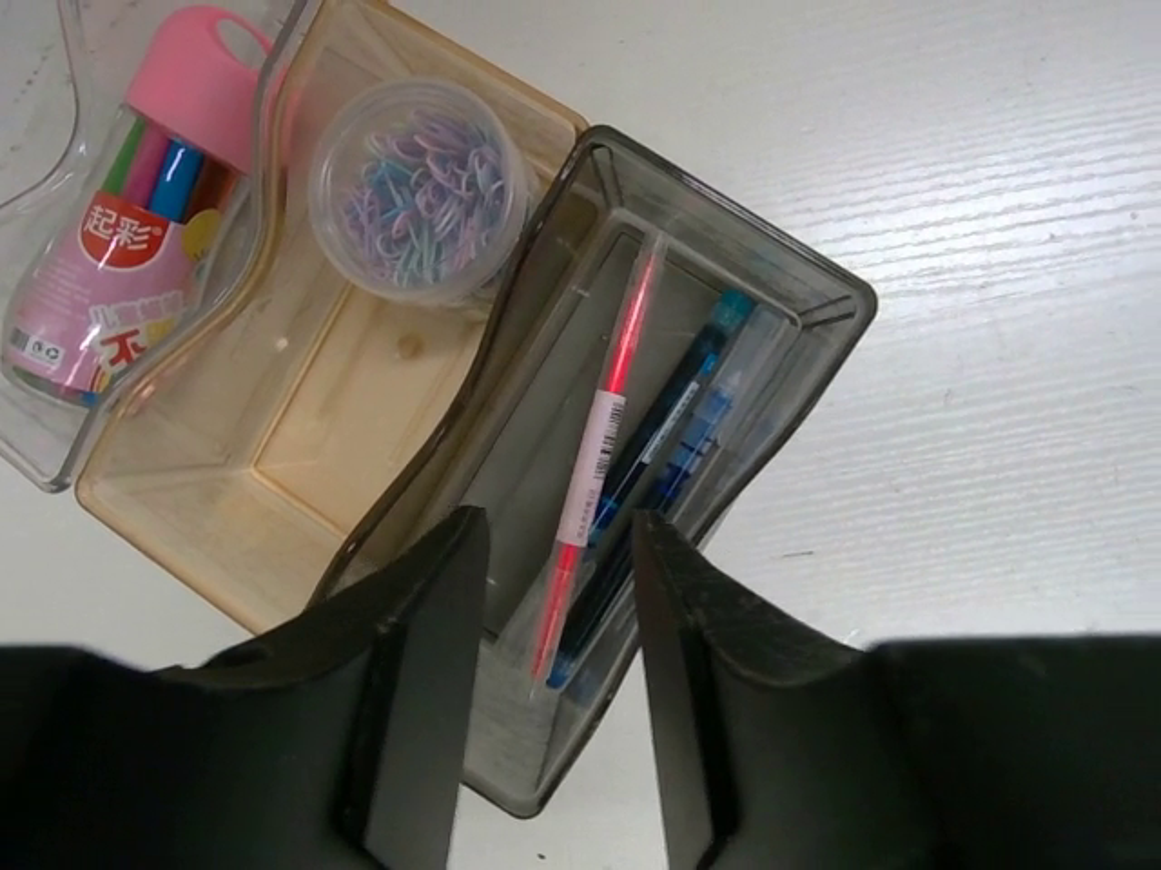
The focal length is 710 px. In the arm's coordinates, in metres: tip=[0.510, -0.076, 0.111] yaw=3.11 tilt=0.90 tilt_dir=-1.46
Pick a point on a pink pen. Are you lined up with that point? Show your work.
Pink pen: pixel (608, 417)
Where the gripper would land, going straight down: (612, 494)
Offset right in the image ≈ 0.000 m
Offset up in the image ≈ 0.025 m
Image right, in the arm's axes = (cos(yaw), sin(yaw)) = (cos(3.11), sin(3.11)) = (-1.000, 0.032)
Image up, in the arm's axes = (-sin(yaw), cos(yaw)) = (-0.032, -1.000)
Move = offset right × image right + offset up × image up = 0.000 × (-1.000, 0.032) + 0.025 × (-0.032, -1.000) = (-0.001, -0.025) m
Goal = tip + move = (0.510, -0.076) + (-0.001, -0.025) = (0.509, -0.101) m
Length of the move = √((-0.001)² + (-0.025)²) = 0.025 m
Lined up (within 0.02 m)? 0.025 ≥ 0.02, so no
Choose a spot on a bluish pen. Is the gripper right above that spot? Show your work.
Bluish pen: pixel (704, 428)
Where the gripper would land, going straight down: (612, 494)
Offset right in the image ≈ 0.029 m
Offset up in the image ≈ 0.021 m
Image right, in the arm's axes = (cos(yaw), sin(yaw)) = (cos(3.11), sin(3.11)) = (-1.000, 0.032)
Image up, in the arm's axes = (-sin(yaw), cos(yaw)) = (-0.032, -1.000)
Move = offset right × image right + offset up × image up = 0.029 × (-1.000, 0.032) + 0.021 × (-0.032, -1.000) = (-0.030, -0.020) m
Goal = tip + move = (0.510, -0.076) + (-0.030, -0.020) = (0.480, -0.096) m
Length of the move = √((-0.030)² + (-0.020)²) = 0.036 m
Lined up (within 0.02 m)? 0.036 ≥ 0.02, so no
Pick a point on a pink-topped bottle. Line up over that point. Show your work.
Pink-topped bottle: pixel (136, 200)
Where the gripper would land, going straight down: (612, 494)
Offset right in the image ≈ -0.139 m
Offset up in the image ≈ 0.092 m
Image right, in the arm's axes = (cos(yaw), sin(yaw)) = (cos(3.11), sin(3.11)) = (-1.000, 0.032)
Image up, in the arm's axes = (-sin(yaw), cos(yaw)) = (-0.032, -1.000)
Move = offset right × image right + offset up × image up = -0.139 × (-1.000, 0.032) + 0.092 × (-0.032, -1.000) = (0.136, -0.096) m
Goal = tip + move = (0.510, -0.076) + (0.136, -0.096) = (0.646, -0.172) m
Length of the move = √(0.136² + (-0.096)²) = 0.166 m
Lined up already (within 0.02 m)? 0.166 ≥ 0.02, so no
